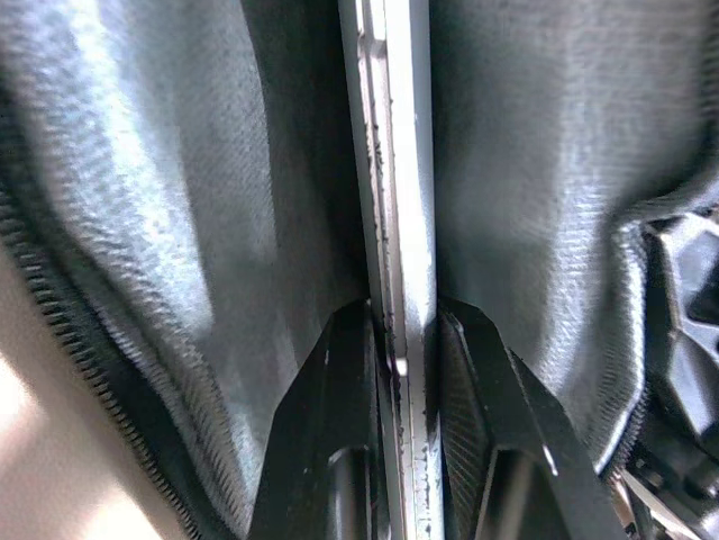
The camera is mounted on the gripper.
How far are the point at <536, 278> and the point at <558, 150> from each other?
a. 50 millimeters b. 100 millimeters c. 25 millimeters d. 13 millimeters
Answer: c
What is the depth value of the point at <536, 278>?
a. 83 millimeters b. 44 millimeters
Answer: a
Looking at this photo, what's the depth of the point at <576, 297>?
a. 82 millimeters b. 58 millimeters
Answer: a
Q: distance between the point at <394, 201> and the point at <251, 213>?
a. 29 millimeters b. 47 millimeters c. 76 millimeters
Answer: a
Find the distance between the point at <81, 352> and the point at <576, 297>.
a. 88 millimeters b. 171 millimeters
Answer: a
So how far away from us is the point at <558, 150> in this picture?
a. 67 millimeters b. 29 millimeters c. 44 millimeters
Answer: a
Quick one: depth of the point at <81, 352>?
a. 74 millimeters b. 18 millimeters c. 36 millimeters d. 9 millimeters
Answer: a
Say the depth of the point at <394, 201>.
a. 238 millimeters b. 126 millimeters c. 67 millimeters d. 450 millimeters
Answer: c
